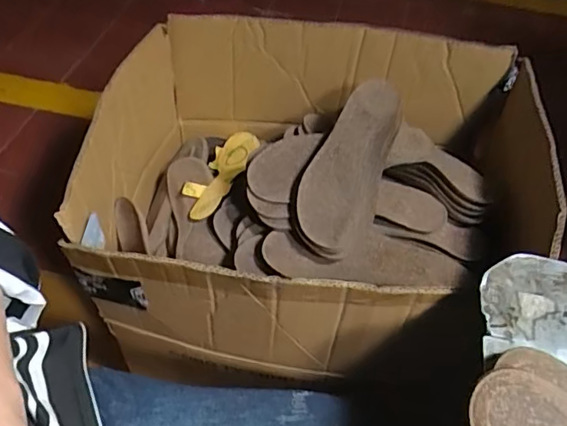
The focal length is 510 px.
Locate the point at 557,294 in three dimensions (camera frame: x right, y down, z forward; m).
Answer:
(0.222, 0.066, 0.418)

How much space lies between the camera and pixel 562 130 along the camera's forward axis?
1.496 metres

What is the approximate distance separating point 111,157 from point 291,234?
257 millimetres

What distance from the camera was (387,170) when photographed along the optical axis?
0.682m

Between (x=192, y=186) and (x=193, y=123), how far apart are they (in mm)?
155

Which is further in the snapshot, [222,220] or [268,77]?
[268,77]

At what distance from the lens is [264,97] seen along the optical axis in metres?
0.817

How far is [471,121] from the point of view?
0.845m

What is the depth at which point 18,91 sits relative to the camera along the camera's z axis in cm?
120.2

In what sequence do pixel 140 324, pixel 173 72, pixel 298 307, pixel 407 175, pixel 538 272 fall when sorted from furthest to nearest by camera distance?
1. pixel 173 72
2. pixel 407 175
3. pixel 140 324
4. pixel 298 307
5. pixel 538 272

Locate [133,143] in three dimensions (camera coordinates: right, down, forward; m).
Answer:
(-0.214, -0.100, 0.730)

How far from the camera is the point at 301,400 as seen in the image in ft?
1.649

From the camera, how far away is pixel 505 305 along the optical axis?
0.406 meters

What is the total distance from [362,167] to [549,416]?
0.389m

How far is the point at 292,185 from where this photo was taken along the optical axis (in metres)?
0.657

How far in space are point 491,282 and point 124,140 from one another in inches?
19.86

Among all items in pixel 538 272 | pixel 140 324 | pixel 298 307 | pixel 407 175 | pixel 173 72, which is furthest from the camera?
pixel 173 72

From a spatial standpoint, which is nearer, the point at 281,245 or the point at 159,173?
the point at 281,245

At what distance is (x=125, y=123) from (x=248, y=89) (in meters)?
0.211

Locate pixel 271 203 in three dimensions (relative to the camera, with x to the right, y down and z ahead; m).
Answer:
(-0.015, -0.011, 0.636)

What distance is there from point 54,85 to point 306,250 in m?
0.885

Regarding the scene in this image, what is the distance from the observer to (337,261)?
0.605m
